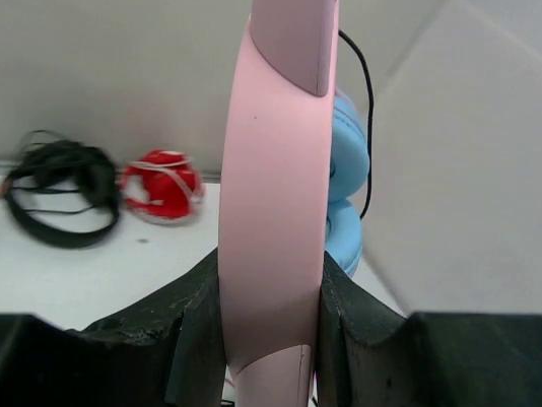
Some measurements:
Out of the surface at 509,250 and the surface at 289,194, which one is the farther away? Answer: surface at 509,250
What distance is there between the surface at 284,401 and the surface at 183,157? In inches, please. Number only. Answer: 26.6
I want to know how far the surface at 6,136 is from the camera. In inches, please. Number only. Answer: 25.0
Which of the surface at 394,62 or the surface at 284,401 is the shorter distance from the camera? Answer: surface at 284,401
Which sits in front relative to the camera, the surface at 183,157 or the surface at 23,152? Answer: surface at 23,152
